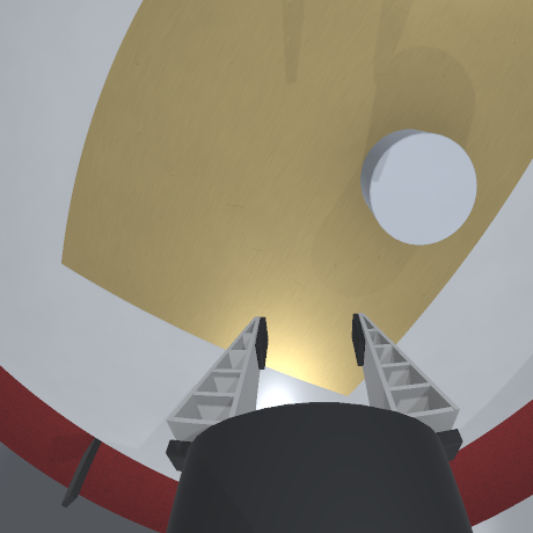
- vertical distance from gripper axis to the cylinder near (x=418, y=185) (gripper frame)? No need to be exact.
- Around 6 centimetres up, I think.
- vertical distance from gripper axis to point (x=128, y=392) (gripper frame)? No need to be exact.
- Around 14 centimetres down, I think.
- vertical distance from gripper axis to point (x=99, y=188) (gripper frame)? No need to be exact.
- Around 6 centimetres up, I think.
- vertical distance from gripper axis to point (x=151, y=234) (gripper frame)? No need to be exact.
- Around 2 centimetres up, I think.
